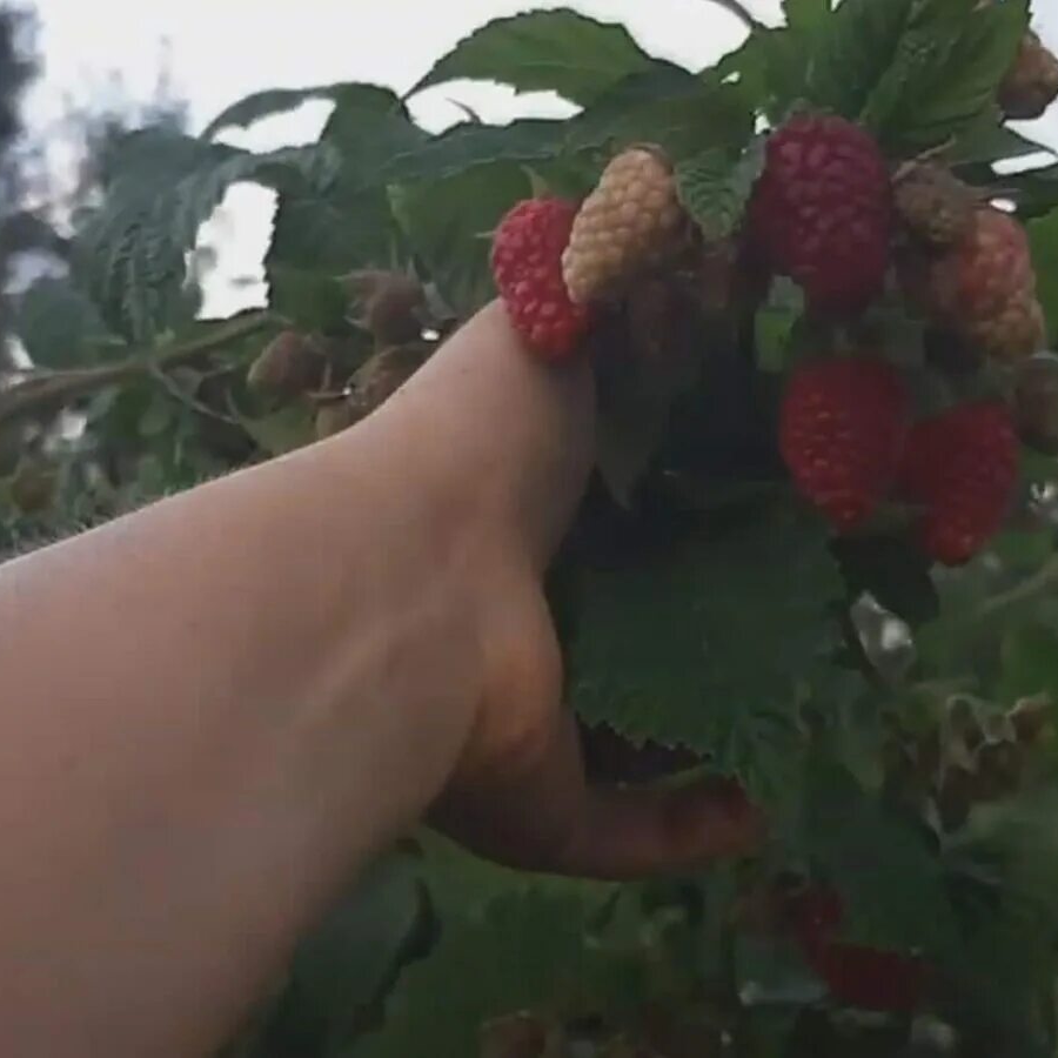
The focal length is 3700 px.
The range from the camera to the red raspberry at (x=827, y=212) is 564 mm.
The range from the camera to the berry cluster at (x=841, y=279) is 571 mm.
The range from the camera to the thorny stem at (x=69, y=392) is 779 mm.
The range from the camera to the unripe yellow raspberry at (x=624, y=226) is 563 mm.
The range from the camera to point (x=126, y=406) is 787 mm.
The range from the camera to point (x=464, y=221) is 645 mm.
